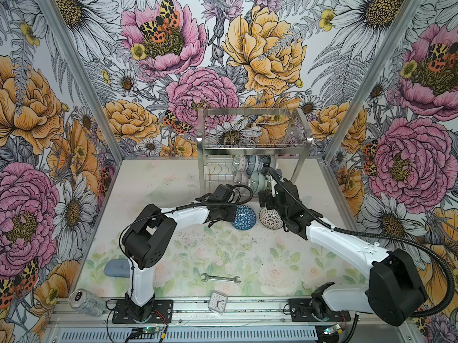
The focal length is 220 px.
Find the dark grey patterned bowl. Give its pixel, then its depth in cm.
(265, 162), 114.1 cm
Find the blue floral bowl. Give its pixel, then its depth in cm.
(252, 159), 113.5 cm
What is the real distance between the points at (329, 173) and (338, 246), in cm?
80.8
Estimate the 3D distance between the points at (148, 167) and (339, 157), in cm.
103.8
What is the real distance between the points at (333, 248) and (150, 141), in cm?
97.7
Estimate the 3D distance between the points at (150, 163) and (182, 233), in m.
0.473
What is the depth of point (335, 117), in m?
1.083
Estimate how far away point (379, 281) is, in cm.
42.5
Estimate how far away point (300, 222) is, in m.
0.607
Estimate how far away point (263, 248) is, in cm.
90.4
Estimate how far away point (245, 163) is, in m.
1.066
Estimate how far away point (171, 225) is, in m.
0.507
